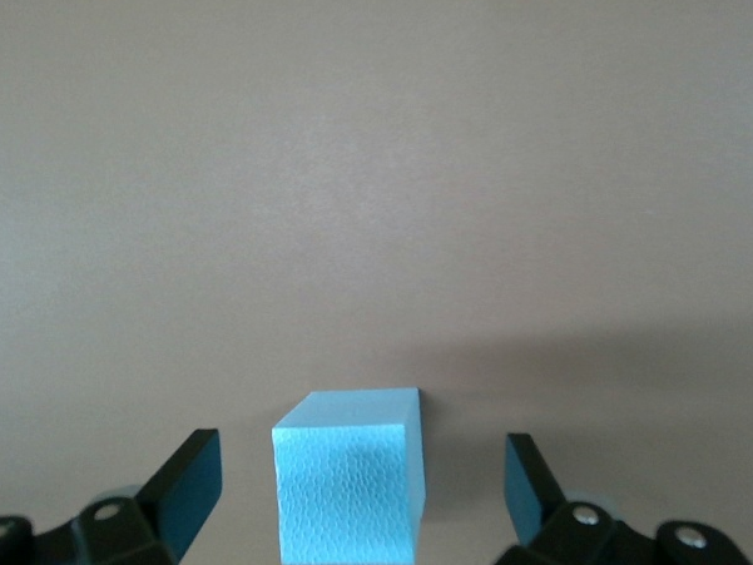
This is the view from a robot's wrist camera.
The left-right offset of the blue block at pixel (350, 477) with respect to the end effector is 9 millimeters to the left.
Going by the hand-eye camera, the hand must shift toward the blue block at pixel (350, 477) down.
To be level with the blue block at pixel (350, 477), the gripper must still advance 30 millimeters.
